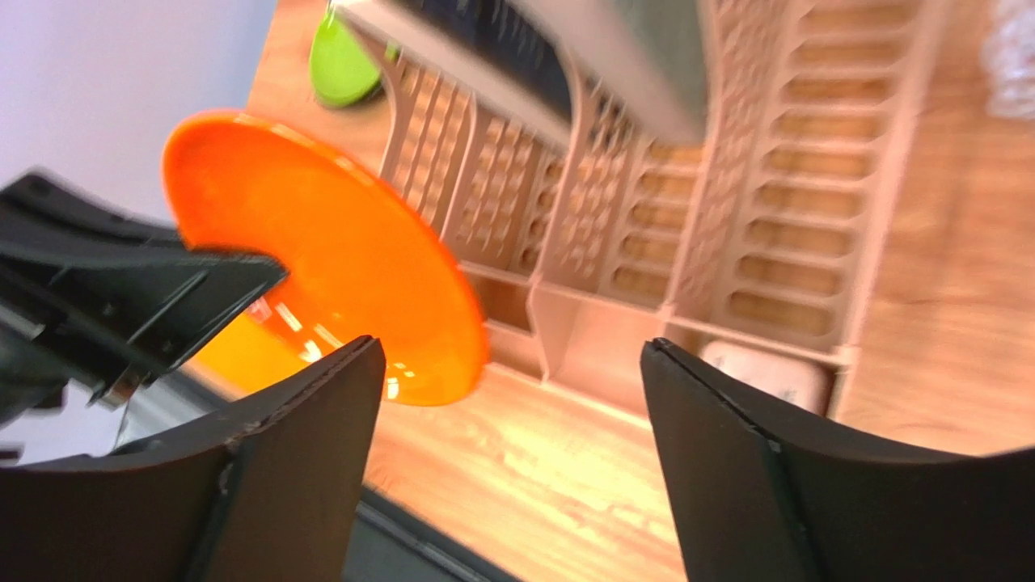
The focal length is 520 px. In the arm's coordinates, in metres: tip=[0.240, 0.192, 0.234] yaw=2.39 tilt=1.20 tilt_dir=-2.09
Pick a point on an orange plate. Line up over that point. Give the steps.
Orange plate: pixel (275, 196)
Going straight down, the gripper lands at: (691, 388)
Error right in the picture: about -0.100 m
Error up in the picture: about 0.066 m
Picture right, in the arm's axes = (cos(yaw), sin(yaw)) = (cos(2.39), sin(2.39)) = (-0.731, 0.683)
Picture up, in the arm's axes = (-sin(yaw), cos(yaw)) = (-0.683, -0.731)
Move = error right * picture right + error up * picture up = -0.100 * (-0.731, 0.683) + 0.066 * (-0.683, -0.731) = (0.028, -0.117) m
New position = tip + move = (0.240, 0.192) + (0.028, -0.117) = (0.268, 0.075) m
Length of the move = sqrt(0.028^2 + (-0.117)^2) = 0.120 m
Lined up to begin with (within 0.02 m)? 0.120 >= 0.02, so no
